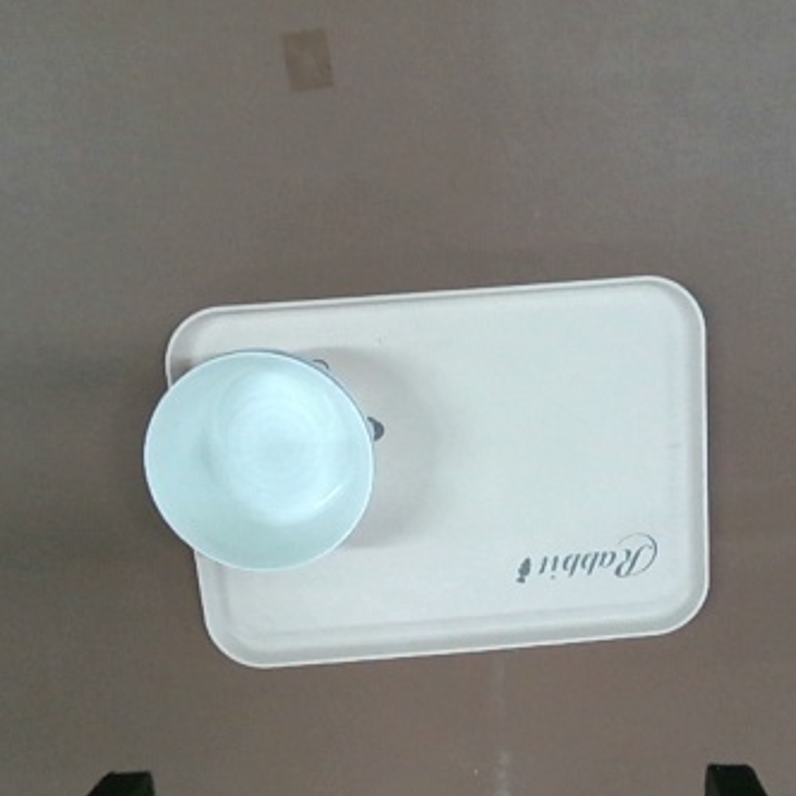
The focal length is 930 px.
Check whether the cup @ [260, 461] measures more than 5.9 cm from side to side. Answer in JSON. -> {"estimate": true}
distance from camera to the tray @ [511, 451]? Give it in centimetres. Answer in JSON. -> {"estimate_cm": 55.0}
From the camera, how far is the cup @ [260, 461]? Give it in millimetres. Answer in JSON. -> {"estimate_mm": 526}
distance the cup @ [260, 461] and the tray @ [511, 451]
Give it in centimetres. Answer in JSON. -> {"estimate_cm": 14.5}
